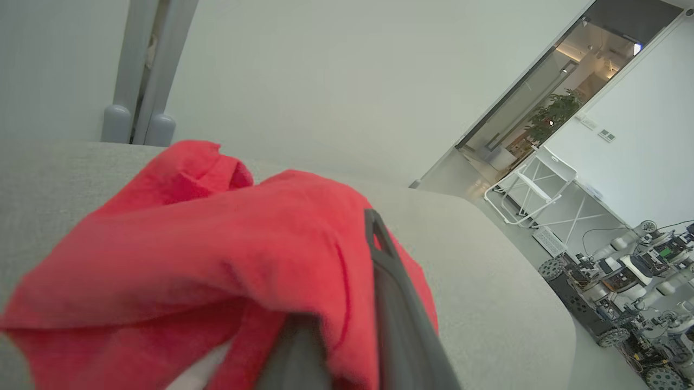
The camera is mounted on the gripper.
Give me the range from the camera to the spot at [428, 129].
about 93.3 centimeters
Give me the range from the camera to the spot at [646, 153].
about 252.5 centimeters
Give me the range from the camera to the spot at [535, 225].
about 299.6 centimeters
